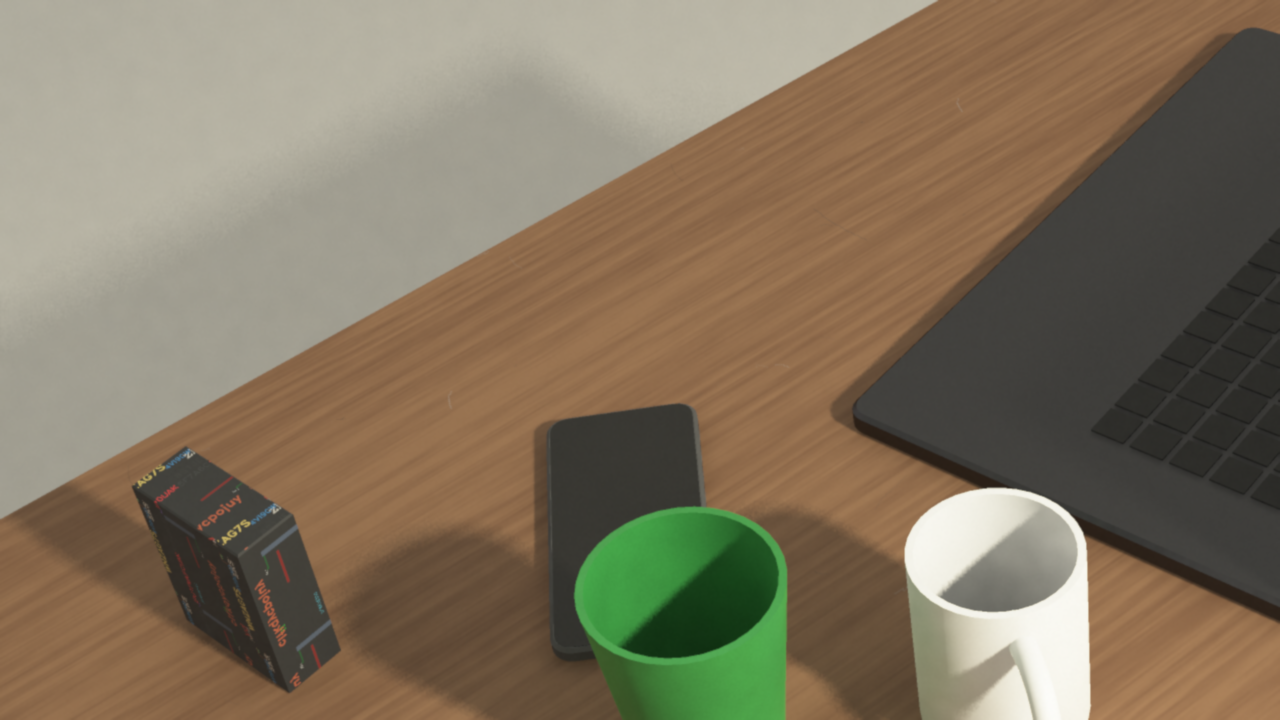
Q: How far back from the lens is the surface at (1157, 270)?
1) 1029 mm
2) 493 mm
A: 1
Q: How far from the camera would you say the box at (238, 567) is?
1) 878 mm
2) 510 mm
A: 1
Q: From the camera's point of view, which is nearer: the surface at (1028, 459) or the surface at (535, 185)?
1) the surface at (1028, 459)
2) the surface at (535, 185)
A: 1
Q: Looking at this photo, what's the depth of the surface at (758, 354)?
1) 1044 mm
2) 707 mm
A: 1
